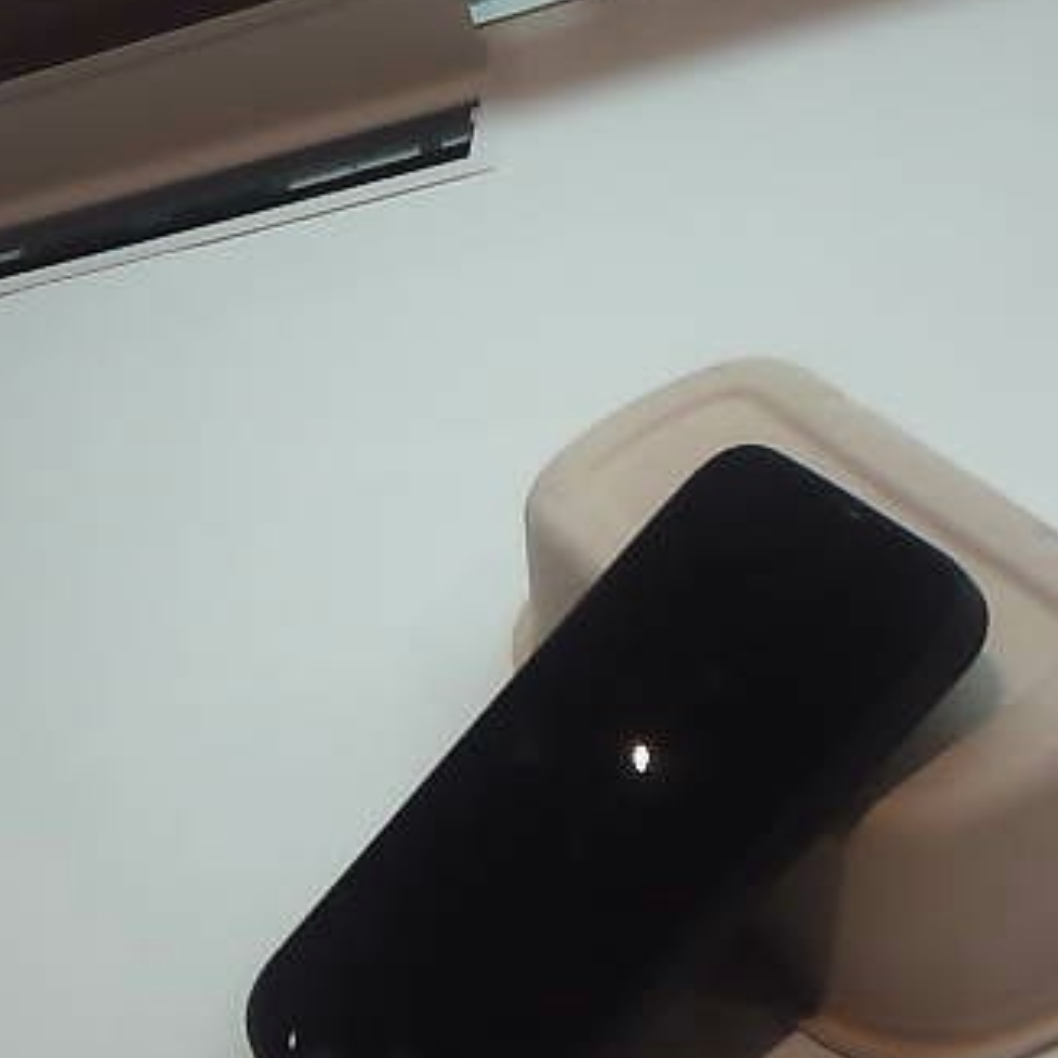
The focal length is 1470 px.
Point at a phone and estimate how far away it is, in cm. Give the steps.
Pixel: (527, 939)
Edges: (482, 717), (807, 996)
Apparent size = √((807 − 482)² + (996 − 717)²) = 428 px
True size ≈ 8.4 cm
Depth = focal length × true size / apparent size = 1470 × 8.4 / 428 = 28.9 cm
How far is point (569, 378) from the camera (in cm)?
48.2
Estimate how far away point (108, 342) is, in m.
0.607
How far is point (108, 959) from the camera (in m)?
0.359
